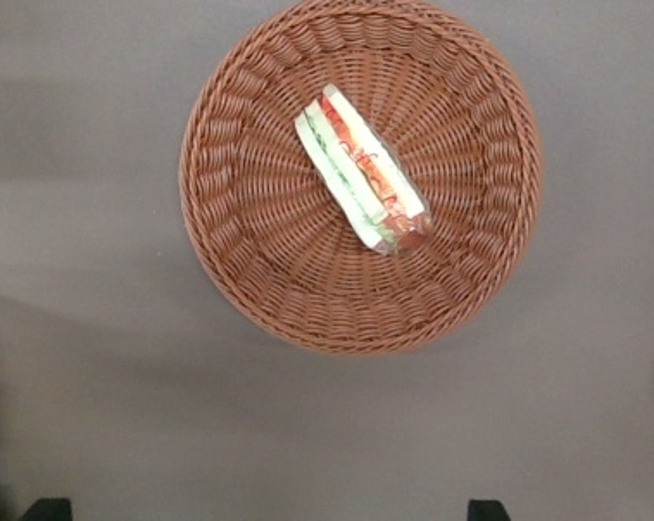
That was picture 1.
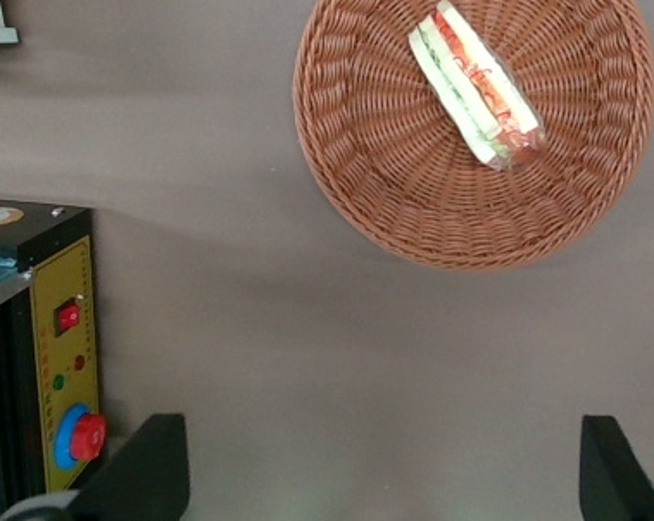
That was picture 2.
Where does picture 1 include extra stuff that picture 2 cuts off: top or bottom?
top
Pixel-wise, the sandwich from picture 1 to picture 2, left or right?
right
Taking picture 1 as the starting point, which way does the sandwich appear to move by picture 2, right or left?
right
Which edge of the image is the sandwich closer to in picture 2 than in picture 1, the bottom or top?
top
